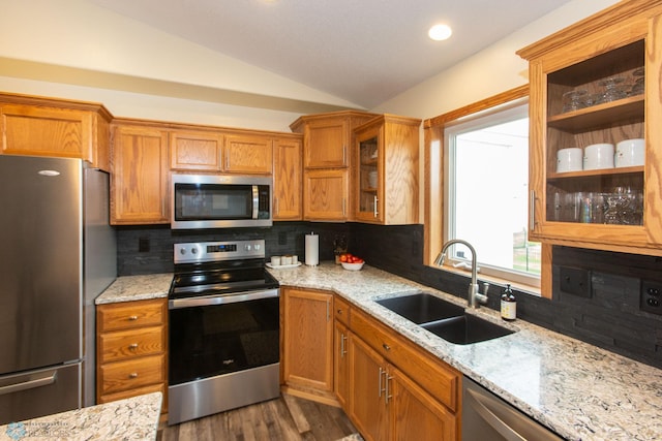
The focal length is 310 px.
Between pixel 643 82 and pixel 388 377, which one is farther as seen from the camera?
pixel 388 377

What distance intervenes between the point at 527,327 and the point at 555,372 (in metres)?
0.42

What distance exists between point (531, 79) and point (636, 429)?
1.21 metres

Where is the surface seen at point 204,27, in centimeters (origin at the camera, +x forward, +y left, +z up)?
(213, 87, 132)

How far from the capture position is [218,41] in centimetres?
230

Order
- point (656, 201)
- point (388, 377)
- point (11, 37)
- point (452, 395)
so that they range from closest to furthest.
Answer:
point (656, 201) → point (452, 395) → point (388, 377) → point (11, 37)

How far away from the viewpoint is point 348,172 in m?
2.58

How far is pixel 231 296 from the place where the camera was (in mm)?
2176

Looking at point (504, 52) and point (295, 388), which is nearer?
point (504, 52)

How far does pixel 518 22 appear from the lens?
156cm

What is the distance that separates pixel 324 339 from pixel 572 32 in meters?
2.13

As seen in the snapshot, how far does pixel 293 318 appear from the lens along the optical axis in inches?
92.8

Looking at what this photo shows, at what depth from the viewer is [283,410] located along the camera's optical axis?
224 cm

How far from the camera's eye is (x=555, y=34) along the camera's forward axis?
1151 mm

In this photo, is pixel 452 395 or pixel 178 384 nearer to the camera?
pixel 452 395

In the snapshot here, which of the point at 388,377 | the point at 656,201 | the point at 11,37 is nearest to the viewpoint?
the point at 656,201

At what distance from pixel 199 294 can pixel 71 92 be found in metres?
1.82

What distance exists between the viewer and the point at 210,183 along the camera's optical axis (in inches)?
96.0

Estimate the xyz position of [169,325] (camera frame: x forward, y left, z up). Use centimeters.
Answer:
(208, 108, -70)

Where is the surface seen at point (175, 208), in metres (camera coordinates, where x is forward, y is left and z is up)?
(2.36, 1.18, 0.09)

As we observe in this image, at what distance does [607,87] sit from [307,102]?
2125 mm

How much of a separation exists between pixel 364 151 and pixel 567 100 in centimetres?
146

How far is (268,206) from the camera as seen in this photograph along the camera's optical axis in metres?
2.63
